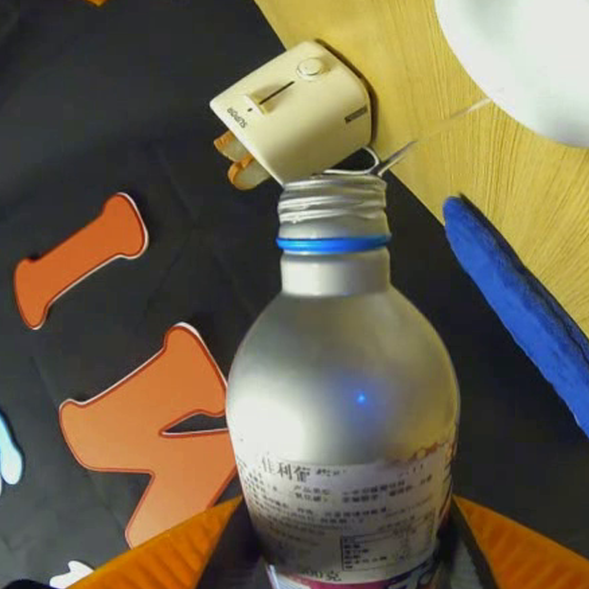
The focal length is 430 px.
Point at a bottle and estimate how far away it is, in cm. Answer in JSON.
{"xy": [339, 406], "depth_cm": 7.9}
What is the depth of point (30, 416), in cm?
55.8
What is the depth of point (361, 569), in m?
0.089
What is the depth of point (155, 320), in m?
0.558
